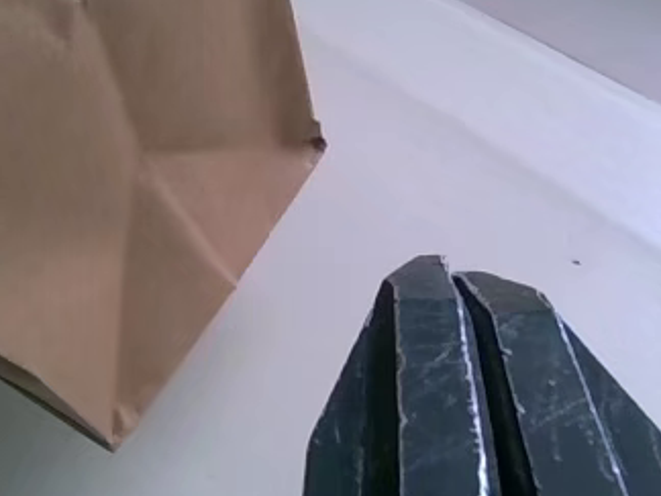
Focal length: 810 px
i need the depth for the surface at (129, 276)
6.1 inches
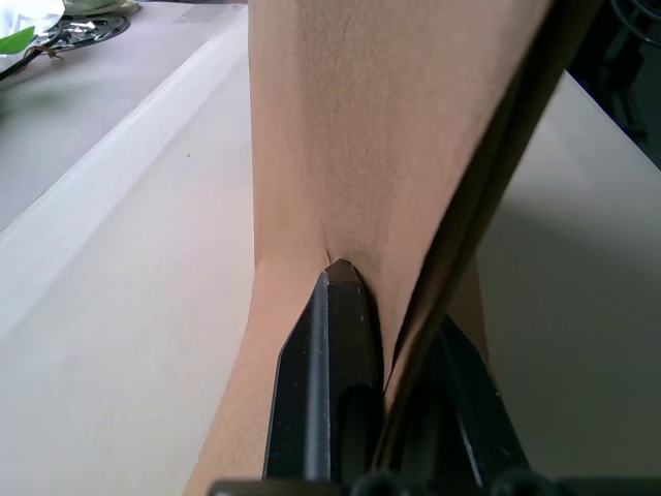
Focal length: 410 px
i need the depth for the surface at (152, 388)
6.2 inches
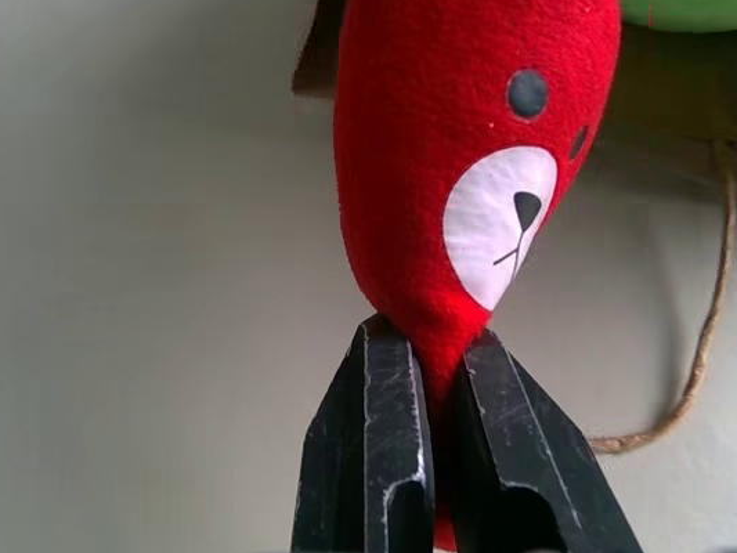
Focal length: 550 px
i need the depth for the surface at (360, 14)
2.8 inches
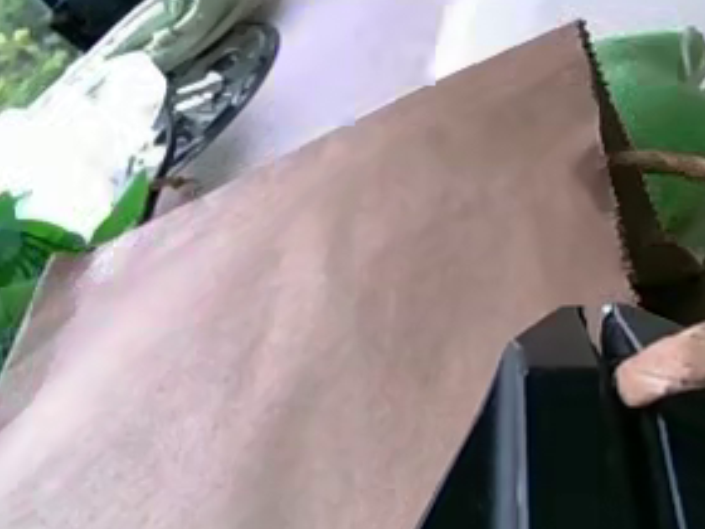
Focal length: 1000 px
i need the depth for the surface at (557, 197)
6.5 inches
